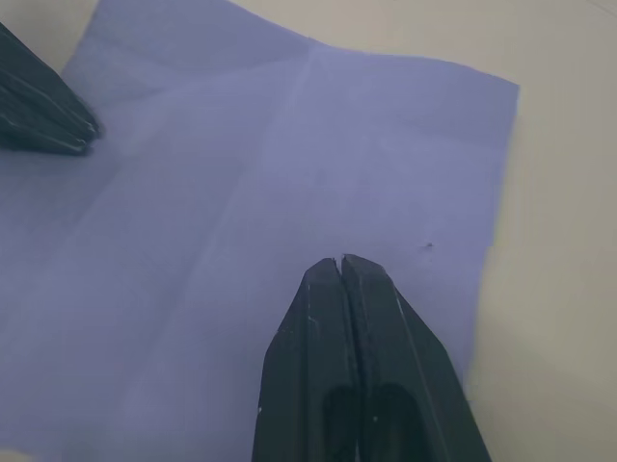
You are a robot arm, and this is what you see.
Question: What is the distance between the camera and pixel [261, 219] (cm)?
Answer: 10.4 cm

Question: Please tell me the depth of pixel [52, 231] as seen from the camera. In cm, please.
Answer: 9.7 cm

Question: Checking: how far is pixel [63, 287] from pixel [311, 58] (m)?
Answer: 0.104 m

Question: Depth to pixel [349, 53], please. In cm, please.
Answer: 13.5 cm

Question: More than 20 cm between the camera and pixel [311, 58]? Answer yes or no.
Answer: no

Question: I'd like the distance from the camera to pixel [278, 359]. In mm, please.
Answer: 63 mm

